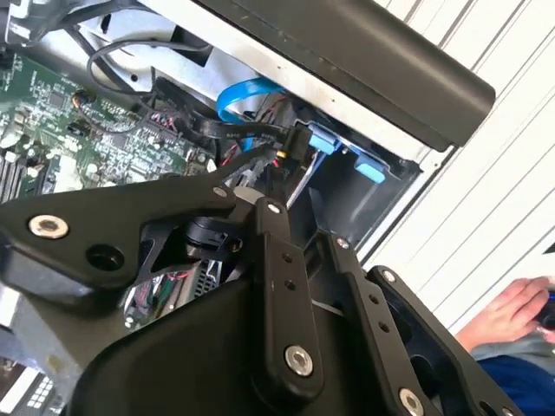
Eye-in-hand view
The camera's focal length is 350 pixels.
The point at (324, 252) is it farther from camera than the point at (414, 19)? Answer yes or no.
no
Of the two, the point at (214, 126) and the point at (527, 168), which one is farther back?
point at (527, 168)
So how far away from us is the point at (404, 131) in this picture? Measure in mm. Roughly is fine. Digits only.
160
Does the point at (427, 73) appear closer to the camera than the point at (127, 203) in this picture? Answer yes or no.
no
